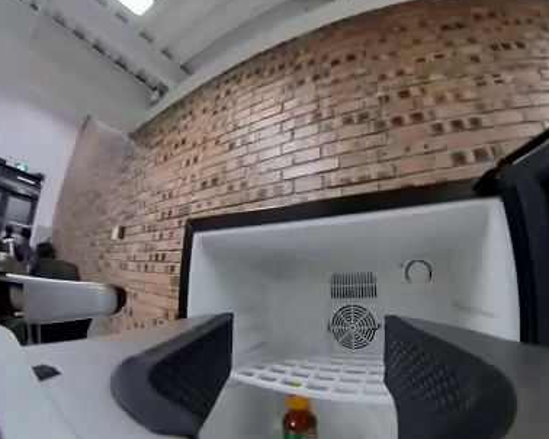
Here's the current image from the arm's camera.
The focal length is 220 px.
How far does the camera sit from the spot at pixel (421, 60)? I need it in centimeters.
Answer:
roughly 65.4 cm
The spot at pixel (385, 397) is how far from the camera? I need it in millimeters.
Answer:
roughly 185 mm
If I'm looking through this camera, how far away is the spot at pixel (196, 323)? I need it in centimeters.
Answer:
roughly 8.2 cm
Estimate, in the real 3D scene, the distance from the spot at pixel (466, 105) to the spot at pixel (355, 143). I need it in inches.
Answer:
roughly 17.6 in
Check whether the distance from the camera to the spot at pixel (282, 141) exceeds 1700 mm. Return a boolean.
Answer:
false
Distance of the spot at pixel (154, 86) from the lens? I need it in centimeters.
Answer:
roughly 197.5 cm
